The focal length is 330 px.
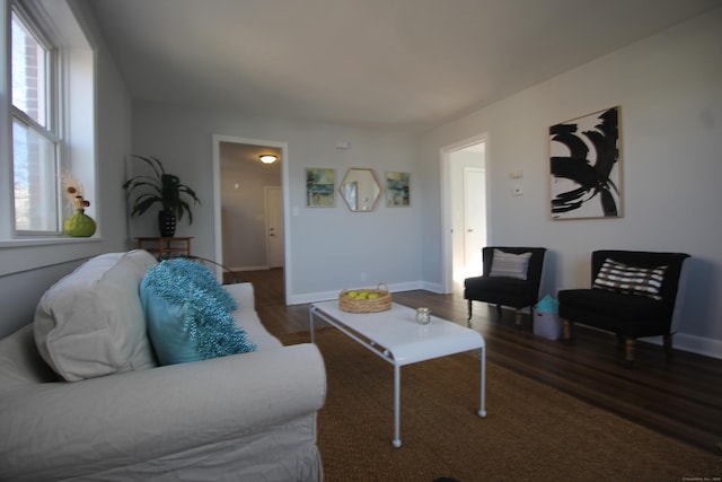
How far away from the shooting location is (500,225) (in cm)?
390

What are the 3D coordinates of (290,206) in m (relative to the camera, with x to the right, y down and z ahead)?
(-0.93, -0.46, 4.34)

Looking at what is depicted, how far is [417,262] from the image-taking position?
205 inches

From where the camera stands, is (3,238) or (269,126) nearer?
(3,238)

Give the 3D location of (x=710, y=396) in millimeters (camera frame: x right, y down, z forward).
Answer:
(1915, 854, 1795)

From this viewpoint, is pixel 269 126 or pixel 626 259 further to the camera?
pixel 269 126

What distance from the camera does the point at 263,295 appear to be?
4.98 metres

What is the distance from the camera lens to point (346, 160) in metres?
4.69

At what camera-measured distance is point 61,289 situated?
2.57 feet

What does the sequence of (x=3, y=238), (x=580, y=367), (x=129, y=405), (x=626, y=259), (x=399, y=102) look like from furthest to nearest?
(x=399, y=102) → (x=626, y=259) → (x=580, y=367) → (x=3, y=238) → (x=129, y=405)

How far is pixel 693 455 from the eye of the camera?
1.35 meters

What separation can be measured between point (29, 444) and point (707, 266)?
357 cm

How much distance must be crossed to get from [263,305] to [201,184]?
169 centimetres

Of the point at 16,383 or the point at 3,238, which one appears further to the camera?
the point at 3,238

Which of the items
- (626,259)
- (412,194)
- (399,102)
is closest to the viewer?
(626,259)

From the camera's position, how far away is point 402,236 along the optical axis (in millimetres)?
5094

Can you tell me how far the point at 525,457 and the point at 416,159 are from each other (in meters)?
4.44

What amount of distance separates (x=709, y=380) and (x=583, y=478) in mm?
1441

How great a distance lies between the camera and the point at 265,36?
2486mm

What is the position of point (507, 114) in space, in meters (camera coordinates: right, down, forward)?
(1.67, -1.45, 3.75)

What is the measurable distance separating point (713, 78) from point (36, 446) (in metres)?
3.84

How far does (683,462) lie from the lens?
1.31 meters

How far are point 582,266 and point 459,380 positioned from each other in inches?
75.4
